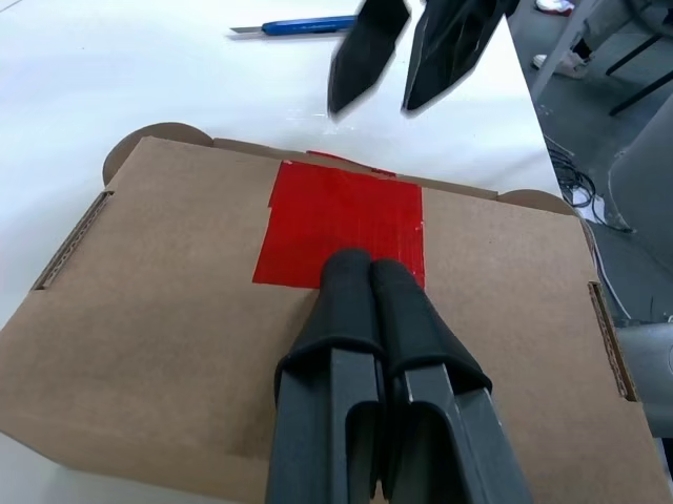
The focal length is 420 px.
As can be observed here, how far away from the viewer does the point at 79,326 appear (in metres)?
0.09

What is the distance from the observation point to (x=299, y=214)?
0.403 ft

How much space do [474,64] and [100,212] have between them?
0.15 metres

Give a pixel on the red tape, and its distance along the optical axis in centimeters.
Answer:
(346,221), 12.3 centimeters

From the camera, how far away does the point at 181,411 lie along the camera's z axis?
8.5cm

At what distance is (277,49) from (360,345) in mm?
318

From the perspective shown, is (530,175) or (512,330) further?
(530,175)

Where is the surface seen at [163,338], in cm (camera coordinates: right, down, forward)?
(-3.9, 1.9, 9.4)

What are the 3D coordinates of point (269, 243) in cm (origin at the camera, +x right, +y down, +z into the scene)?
(-1.8, -0.3, 11.4)

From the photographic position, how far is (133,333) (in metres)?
0.09

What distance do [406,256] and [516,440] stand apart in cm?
5.3

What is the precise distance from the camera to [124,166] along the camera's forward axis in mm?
130

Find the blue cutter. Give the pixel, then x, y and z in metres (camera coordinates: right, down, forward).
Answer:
(305, 24), at (-0.023, -0.182, 0.325)

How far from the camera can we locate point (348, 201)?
0.423 ft

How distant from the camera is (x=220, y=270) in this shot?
107mm

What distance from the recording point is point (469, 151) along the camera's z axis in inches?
10.57

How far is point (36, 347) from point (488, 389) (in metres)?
0.09

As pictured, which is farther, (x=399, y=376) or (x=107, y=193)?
(x=107, y=193)

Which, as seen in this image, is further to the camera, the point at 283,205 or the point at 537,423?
the point at 283,205
